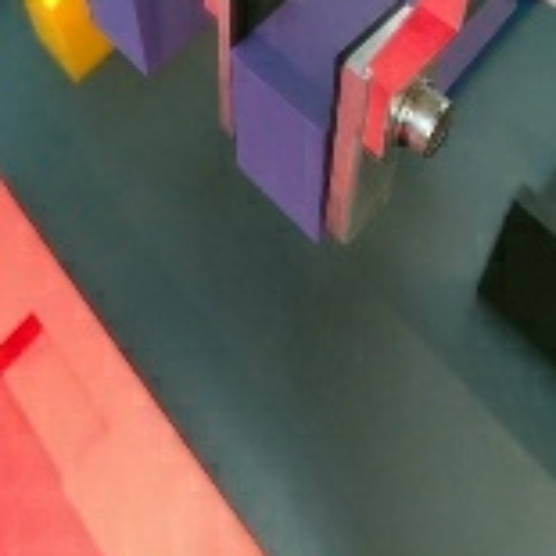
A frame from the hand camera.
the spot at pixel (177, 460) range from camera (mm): 155
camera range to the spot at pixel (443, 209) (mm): 245
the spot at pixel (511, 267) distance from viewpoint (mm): 206
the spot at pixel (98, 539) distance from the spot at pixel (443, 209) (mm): 170
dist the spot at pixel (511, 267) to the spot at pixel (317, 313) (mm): 74
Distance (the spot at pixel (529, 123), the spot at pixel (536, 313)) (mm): 84
